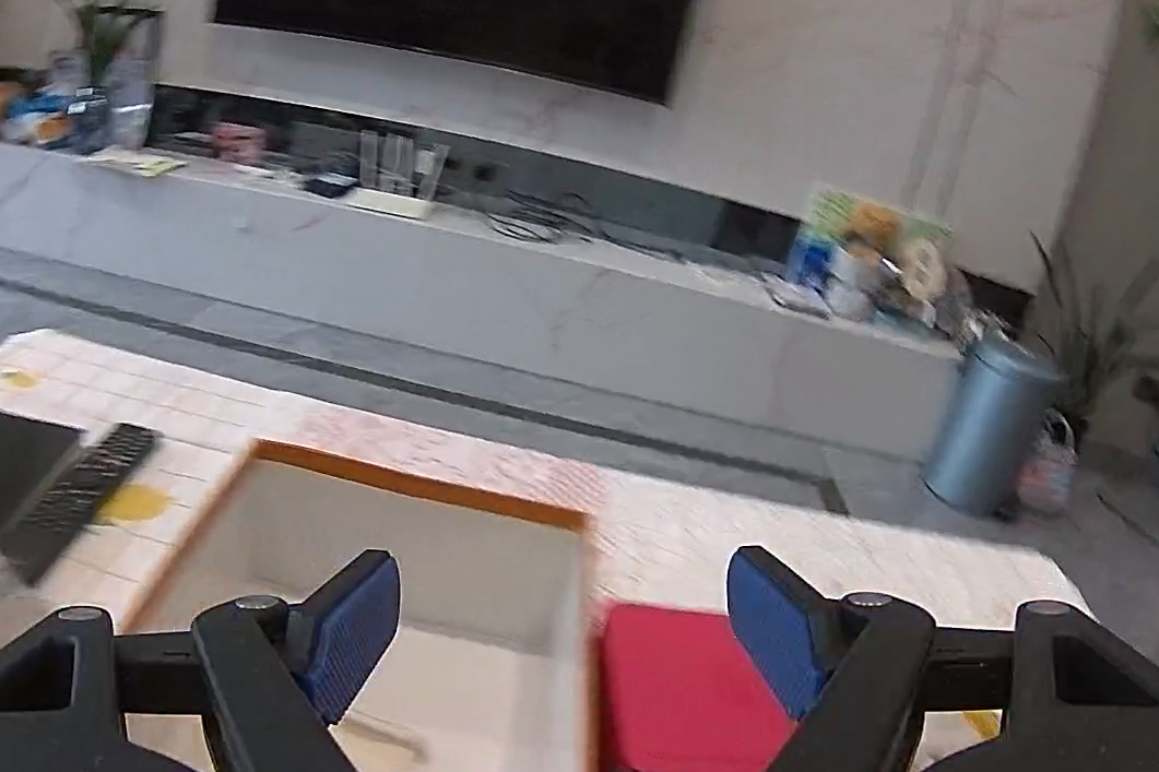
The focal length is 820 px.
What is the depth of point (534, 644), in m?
0.504
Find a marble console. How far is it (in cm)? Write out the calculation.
Location: (587, 313)
Edge pixels: (407, 342), (439, 208)
Apparent span = √((439 - 407)² + (342 - 208)²) = 138 px
Physical span ≈ 31.5 cm
Depth = focal length × physical span / apparent span = 820 × 31.5 / 138 = 187.2 cm
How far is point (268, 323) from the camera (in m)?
1.816
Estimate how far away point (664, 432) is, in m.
1.776
